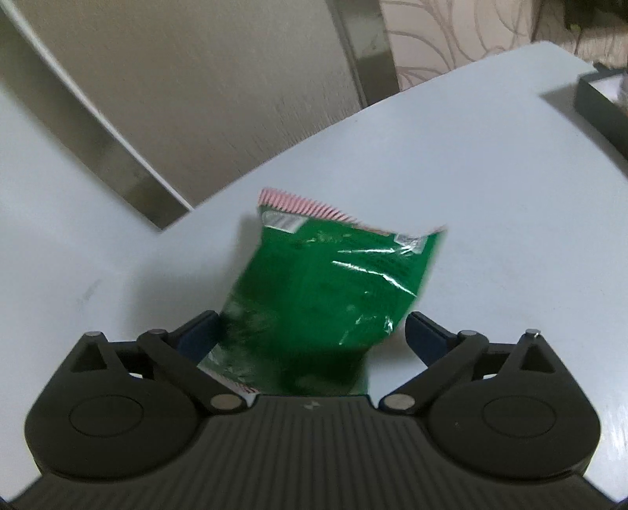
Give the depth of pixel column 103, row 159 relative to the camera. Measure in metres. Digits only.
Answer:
0.272
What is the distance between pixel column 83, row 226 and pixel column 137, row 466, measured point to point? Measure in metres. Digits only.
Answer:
0.483
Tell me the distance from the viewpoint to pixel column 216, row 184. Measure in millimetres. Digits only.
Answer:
375
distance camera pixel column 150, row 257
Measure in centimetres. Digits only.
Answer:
29.3
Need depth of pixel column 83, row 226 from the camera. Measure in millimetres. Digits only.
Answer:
367
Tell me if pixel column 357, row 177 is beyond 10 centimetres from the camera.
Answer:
yes
